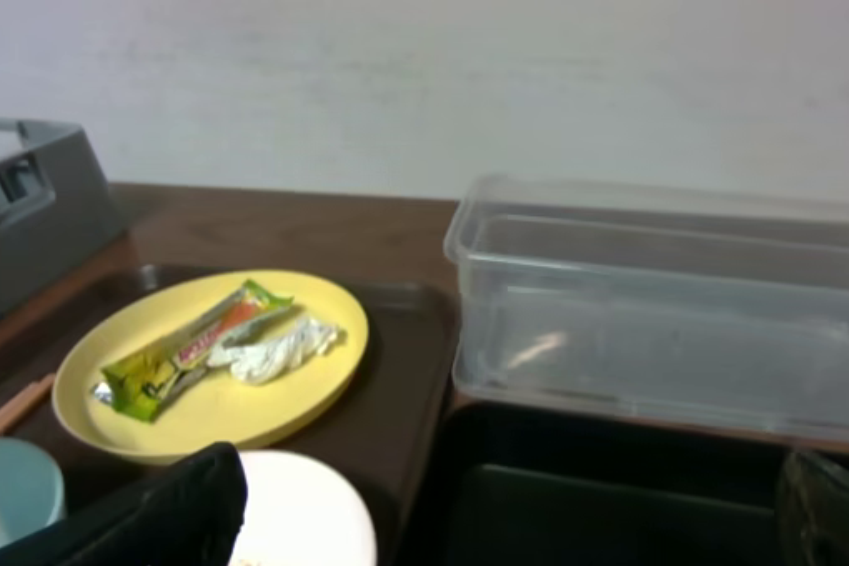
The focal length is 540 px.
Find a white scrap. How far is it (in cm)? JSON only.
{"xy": [258, 360], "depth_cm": 35.1}
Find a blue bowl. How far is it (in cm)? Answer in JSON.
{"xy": [20, 480], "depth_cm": 24.0}
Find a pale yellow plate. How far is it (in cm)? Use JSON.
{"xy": [228, 410], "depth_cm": 32.9}
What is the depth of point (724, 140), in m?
0.570
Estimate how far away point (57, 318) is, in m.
0.393
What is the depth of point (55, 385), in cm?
31.6
